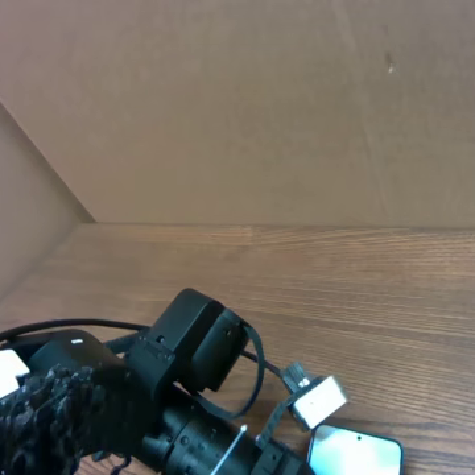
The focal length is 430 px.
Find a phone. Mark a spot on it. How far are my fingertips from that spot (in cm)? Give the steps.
Where the fingertips would meet: pixel (298, 393), depth ≈ 9.5 cm
Phone: pixel (348, 453), depth ≈ 34.8 cm
Forward = object depth − fingertip depth = 34.8 − 9.5 = 25.3 cm
Right of the fingertips ≈ 4.1 cm
Down from the fingertips ≈ 14.3 cm
Straight-line distance = √(forward² + right² + down²) = √(25.3² + 4.1² + 14.3²) = 29.3 cm
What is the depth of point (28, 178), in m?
0.885
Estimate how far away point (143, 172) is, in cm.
74.9
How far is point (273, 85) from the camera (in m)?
0.517
